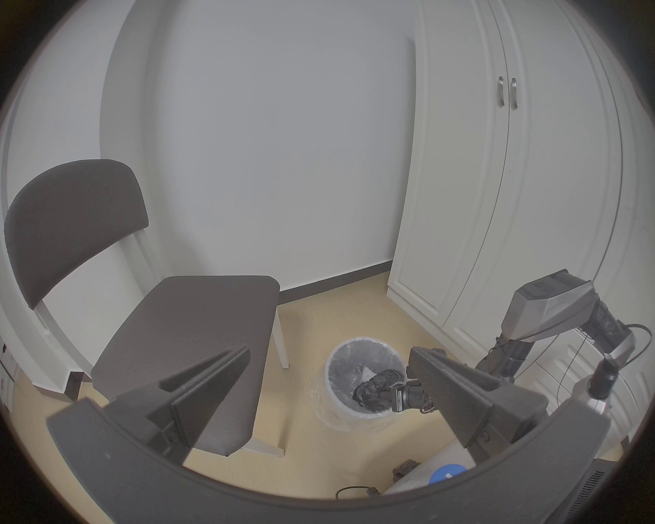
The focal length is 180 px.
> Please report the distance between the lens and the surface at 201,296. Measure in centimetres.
35.6 cm
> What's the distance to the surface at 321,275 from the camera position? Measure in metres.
1.015 m
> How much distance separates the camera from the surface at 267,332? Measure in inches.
12.0 in
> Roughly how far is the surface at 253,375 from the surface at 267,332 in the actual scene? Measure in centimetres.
8.9 cm
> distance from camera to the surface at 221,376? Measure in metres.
0.064 m
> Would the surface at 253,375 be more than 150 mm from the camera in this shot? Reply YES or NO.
YES
